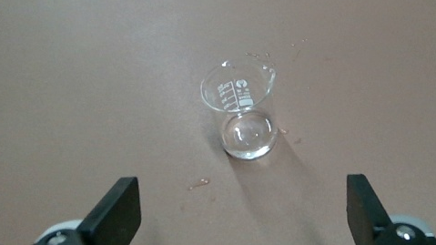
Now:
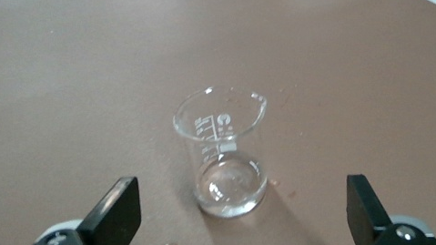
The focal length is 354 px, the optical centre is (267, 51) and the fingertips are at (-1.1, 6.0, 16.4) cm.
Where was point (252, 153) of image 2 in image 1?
[266, 108]
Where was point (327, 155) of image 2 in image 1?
[329, 108]
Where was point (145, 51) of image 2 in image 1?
[171, 3]
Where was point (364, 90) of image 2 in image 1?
[370, 45]
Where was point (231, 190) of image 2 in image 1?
[250, 138]
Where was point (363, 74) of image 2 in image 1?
[370, 27]
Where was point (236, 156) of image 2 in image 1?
[253, 110]
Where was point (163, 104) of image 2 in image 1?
[191, 59]
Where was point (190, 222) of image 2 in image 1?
[219, 162]
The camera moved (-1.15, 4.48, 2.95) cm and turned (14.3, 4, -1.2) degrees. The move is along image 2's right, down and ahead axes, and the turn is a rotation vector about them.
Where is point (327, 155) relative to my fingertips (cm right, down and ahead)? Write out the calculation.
Same point in image 1: (329, 108)
Lens distortion: small
Without the rotation = (329, 108) rotated by (-14.3, -4, 1.2) degrees = (305, 205)
Shift in y = 205 - 155 = 50 px
Pixels from centre = 205 - 51 = 154 px
Depth = (focal length × move down - pixels from centre × move ahead) / shift = (354 × 4.48 - 154 × 2.95) / 50 = (1585.92 - 454.3) / 50 = 1131.62 / 50 = 22.6 cm
Right of the camera = (x - centre x) × depth / focal length = (327 - 267) × 22.6 / 354 = 3.8 cm
Down from the camera = (y - centre y) × depth / focal length = (155 - 51) × 22.6 / 354 = 6.6 cm
From the fingertips = (right, down, depth) - fingertips = (3.8, 6.6, 22.6) - (-1.1, 6.0, 16.4) = (4.9, 0.6, 6.2) cm
Between the fingers? no
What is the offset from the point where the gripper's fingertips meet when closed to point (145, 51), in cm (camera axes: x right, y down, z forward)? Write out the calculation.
Same point in image 1: (171, 3)
Lens distortion: small
Without the rotation = (171, 3) rotated by (-14.3, -4, 1.2) degrees = (144, 89)
Shift in y = 89 - 51 = 38 px
Pixels from centre = 89 - 51 = 38 px
Depth = (focal length × move down - pixels from centre × move ahead) / shift = (354 × 4.48 - 38 × 2.95) / 38 = (1585.92 - 112.1) / 38 = 1473.82 / 38 = 38.8 cm
Right of the camera ≈ -13.6 cm
Down from the camera ≈ 0.0 cm
From the fingertips = (right, down, depth) - fingertips = (-13.6, 0.0, 38.8) - (-1.1, 6.0, 16.4) = (-12.5, -6.0, 22.4) cm
Between the fingers? no
